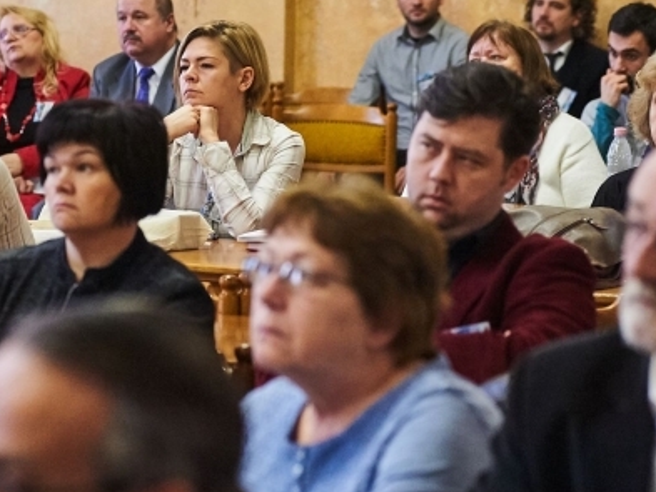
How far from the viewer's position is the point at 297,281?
2.47m

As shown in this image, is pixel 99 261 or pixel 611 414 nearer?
pixel 611 414

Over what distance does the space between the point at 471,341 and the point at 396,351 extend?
688 mm

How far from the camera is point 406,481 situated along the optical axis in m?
2.36

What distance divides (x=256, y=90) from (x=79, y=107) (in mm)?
2189

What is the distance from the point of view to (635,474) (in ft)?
7.42

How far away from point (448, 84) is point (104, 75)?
16.0ft

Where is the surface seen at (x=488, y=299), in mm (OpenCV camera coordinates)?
(276, 92, 3372)

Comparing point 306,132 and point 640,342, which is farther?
point 306,132

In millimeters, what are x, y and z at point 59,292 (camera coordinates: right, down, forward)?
(-506, 89, 3631)

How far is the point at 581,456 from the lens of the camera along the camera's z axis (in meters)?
2.29

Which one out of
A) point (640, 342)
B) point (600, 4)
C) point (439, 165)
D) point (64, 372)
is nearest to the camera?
point (64, 372)

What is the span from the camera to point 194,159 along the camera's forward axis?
18.4 ft

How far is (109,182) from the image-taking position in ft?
11.8

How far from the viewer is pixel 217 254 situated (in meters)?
4.73

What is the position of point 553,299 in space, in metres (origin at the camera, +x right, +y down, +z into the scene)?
(0.38, 0.09, 3.30)

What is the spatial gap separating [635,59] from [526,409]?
5895 mm

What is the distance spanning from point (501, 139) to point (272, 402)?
108 cm

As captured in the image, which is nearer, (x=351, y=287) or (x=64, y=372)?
(x=64, y=372)

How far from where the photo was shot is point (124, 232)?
3.65 metres

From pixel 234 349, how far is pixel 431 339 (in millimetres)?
1225

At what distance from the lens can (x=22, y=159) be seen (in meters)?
7.18

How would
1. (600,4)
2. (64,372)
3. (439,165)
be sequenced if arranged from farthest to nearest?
(600,4) → (439,165) → (64,372)
